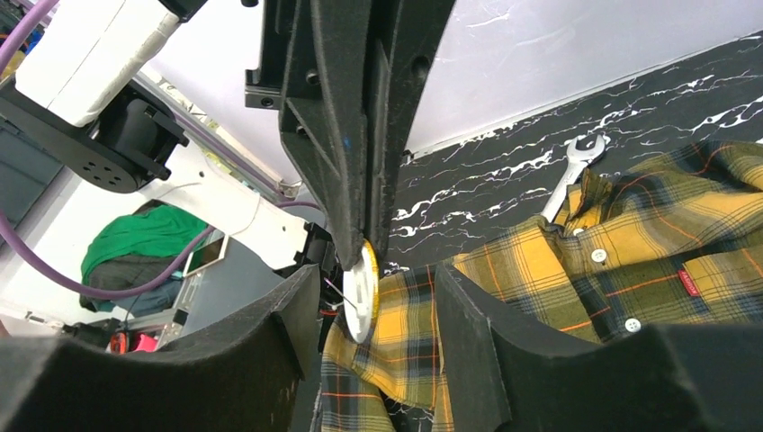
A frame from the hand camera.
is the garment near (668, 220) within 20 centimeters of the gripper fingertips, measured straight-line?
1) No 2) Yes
1
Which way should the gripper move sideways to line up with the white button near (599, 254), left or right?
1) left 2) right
2
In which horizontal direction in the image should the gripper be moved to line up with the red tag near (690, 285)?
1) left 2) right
2
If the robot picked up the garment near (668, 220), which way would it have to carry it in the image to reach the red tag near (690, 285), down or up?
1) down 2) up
1
